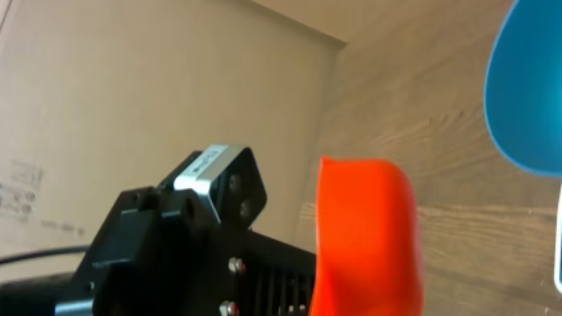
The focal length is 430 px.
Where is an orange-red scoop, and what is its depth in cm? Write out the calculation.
Pixel: (369, 282)
Opposite edges: (318, 252), (420, 260)
Size in pixels = sqrt((420 - 318)**2 + (260 - 252)**2) = 102 px
Actual size ~ 2.8 cm
Distance from the camera = focal length * actual size / size in pixels = 430 * 2.8 / 102 = 11.8 cm
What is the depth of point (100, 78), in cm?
86.2
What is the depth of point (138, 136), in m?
0.897
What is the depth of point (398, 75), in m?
0.703
